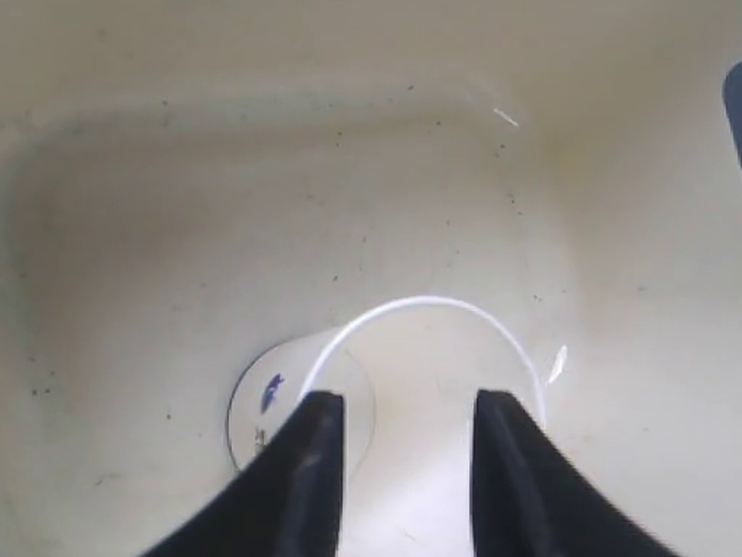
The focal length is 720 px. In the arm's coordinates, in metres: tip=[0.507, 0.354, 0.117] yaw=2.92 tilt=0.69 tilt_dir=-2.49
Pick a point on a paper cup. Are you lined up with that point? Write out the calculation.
Paper cup: at (420, 506)
Going straight down, the gripper lands at: (214, 400)
Gap right in the picture ≈ 0.055 m
Gap up in the picture ≈ -0.031 m
Picture right, in the arm's axes = (cos(yaw), sin(yaw)) = (cos(2.92), sin(2.92)) = (-0.976, 0.220)
Picture up, in the arm's axes = (-sin(yaw), cos(yaw)) = (-0.220, -0.976)
Move = gap right * picture right + gap up * picture up = 0.055 * (-0.976, 0.220) + (-0.031) * (-0.220, -0.976) = (-0.047, 0.042) m
Goal = tip + move = (0.507, 0.354) + (-0.047, 0.042) = (0.460, 0.396) m
Length of the move = sqrt((-0.047)^2 + 0.042^2) = 0.063 m
Lined up (within 0.02 m)? 0.063 >= 0.02, so no
